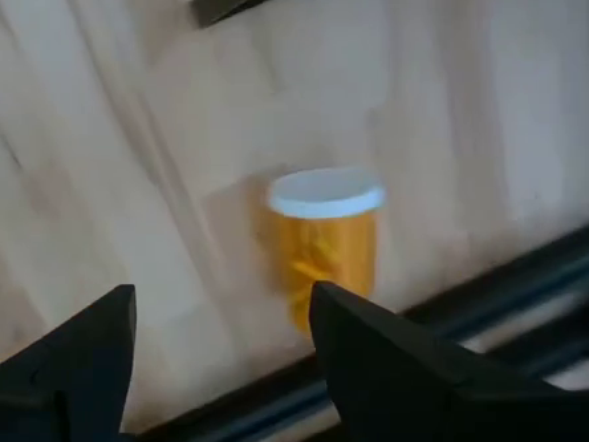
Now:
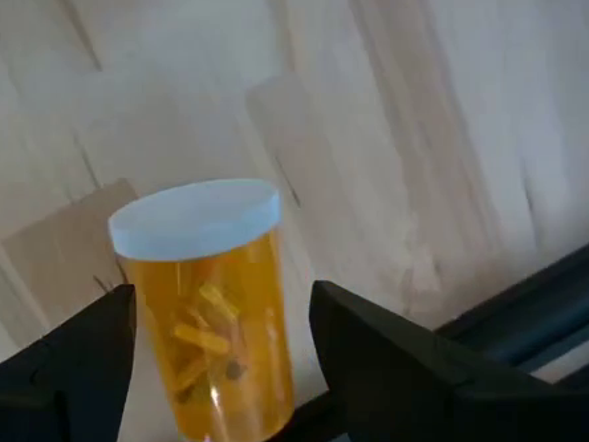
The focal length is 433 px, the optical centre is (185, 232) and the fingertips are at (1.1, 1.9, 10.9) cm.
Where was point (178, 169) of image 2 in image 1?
[315, 158]
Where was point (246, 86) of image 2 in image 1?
[364, 108]
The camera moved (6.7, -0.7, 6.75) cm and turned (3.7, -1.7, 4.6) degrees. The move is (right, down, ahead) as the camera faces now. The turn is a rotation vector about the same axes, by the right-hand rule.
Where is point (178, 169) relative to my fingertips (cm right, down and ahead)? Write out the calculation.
Same point in image 1: (315, 158)
Lens distortion: small
Without the rotation = (315, 158) rotated by (-3.7, 1.7, -4.6) degrees = (323, 175)
Shift in x = 323 − 178 = 145 px
Pixels from centre = 323 − 185 = 138 px
Depth = (focal length × move right − pixels from centre × move ahead) / shift = (433 × 6.7 − 138 × 6.75) / 145 = (2901.1 − 931.5) / 145 = 1969.6 / 145 = 13.6 cm
Right of the camera = (x − centre x) × depth / focal length = (178 − 185) × 13.6 / 433 = -0.2 cm
Down from the camera = (y − centre y) × depth / focal length = (169 − 232) × 13.6 / 433 = -2.0 cm
Offset = (right, down, depth) − fingertips = (-0.2, -2.0, 13.6) − (1.1, 1.9, 10.9) = (-1.3, -3.9, 2.7) cm
Would the fingertips close on that exact spot? no
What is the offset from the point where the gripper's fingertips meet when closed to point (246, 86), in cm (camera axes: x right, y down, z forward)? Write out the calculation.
Same point in image 1: (364, 108)
Lens distortion: small
Without the rotation = (364, 108) rotated by (-3.7, 1.7, -4.6) degrees = (367, 122)
Shift in x = 367 − 246 = 121 px
Pixels from centre = 367 − 185 = 182 px
Depth = (focal length × move right − pixels from centre × move ahead) / shift = (433 × 6.7 − 182 × 6.75) / 121 = (2901.1 − 1228.5) / 121 = 1672.6 / 121 = 13.8 cm
Right of the camera = (x − centre x) × depth / focal length = (246 − 185) × 13.8 / 433 = 1.9 cm
Down from the camera = (y − centre y) × depth / focal length = (86 − 232) × 13.8 / 433 = -4.7 cm
Offset = (right, down, depth) − fingertips = (1.9, -4.7, 13.8) − (1.1, 1.9, 10.9) = (0.8, -6.6, 2.9) cm
Would the fingertips close on that exact spot? no
